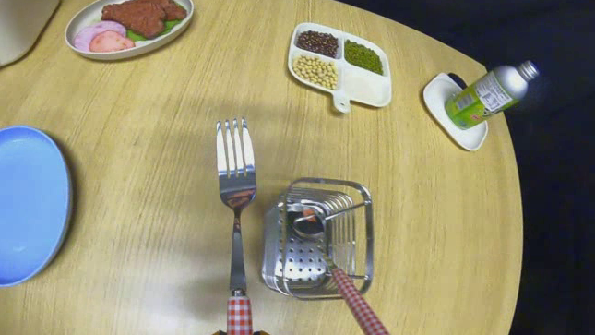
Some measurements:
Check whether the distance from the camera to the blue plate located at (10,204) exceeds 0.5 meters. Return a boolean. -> False
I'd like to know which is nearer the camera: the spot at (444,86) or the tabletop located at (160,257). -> tabletop located at (160,257)
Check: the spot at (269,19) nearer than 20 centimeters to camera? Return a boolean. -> False
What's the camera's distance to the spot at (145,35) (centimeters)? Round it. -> 36
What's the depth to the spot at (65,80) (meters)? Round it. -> 0.32
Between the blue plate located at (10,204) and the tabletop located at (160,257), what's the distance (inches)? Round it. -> 8
